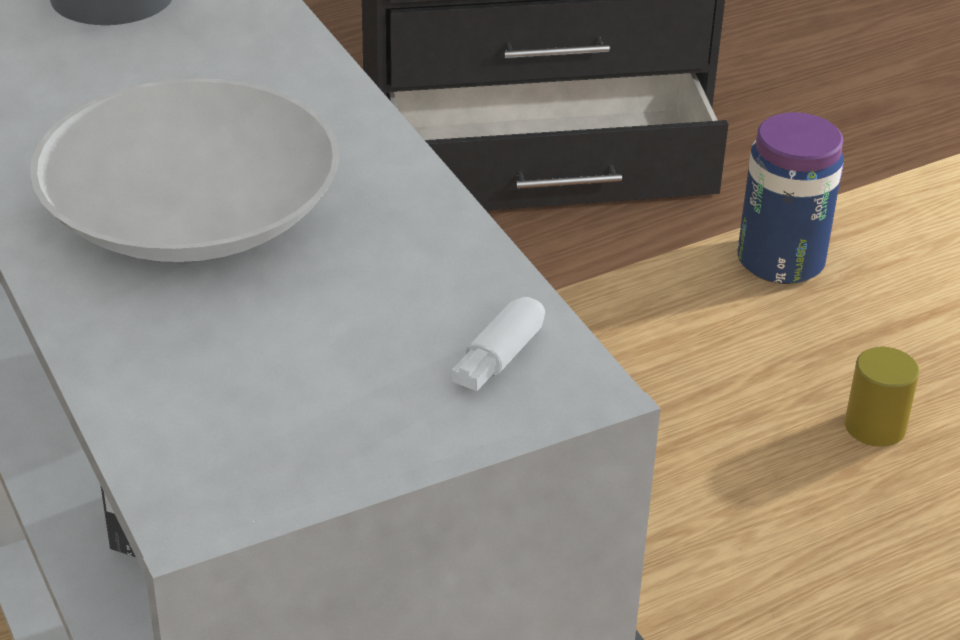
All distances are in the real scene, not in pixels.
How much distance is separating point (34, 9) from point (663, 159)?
1915 millimetres

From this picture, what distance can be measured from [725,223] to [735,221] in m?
0.017

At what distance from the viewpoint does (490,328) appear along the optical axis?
746 millimetres

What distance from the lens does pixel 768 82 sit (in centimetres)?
316.7

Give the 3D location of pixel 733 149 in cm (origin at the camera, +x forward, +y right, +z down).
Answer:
(299.8, 41.8, -28.1)

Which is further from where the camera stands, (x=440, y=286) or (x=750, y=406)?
(x=750, y=406)

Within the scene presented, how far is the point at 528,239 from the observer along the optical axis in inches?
109.82

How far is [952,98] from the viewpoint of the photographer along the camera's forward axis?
10.297 ft

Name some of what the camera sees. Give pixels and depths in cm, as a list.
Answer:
- plug (499, 342): 73.9 cm
- jar (790, 197): 148.1 cm

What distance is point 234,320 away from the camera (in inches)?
30.25

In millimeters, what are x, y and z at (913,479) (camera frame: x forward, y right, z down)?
(1358, 324, 119)

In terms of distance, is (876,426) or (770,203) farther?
(770,203)

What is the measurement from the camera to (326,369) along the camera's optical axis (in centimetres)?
74.5

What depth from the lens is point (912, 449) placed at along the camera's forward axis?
1.384 meters

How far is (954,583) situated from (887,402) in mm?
150

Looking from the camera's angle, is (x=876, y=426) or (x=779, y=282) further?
(x=779, y=282)

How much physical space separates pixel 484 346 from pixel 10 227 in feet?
0.766

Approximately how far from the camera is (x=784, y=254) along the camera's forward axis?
1.517 m
